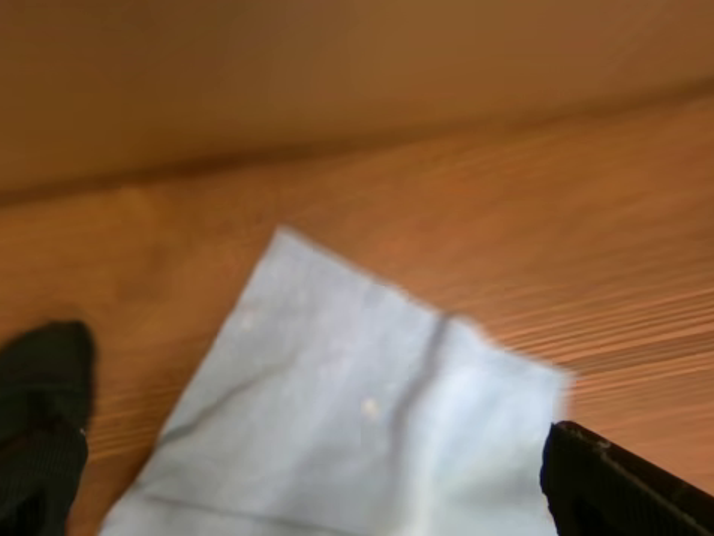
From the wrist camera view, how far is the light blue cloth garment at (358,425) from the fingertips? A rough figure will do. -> 20 centimetres
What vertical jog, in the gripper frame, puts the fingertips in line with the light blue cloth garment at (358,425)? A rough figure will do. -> 13 centimetres down
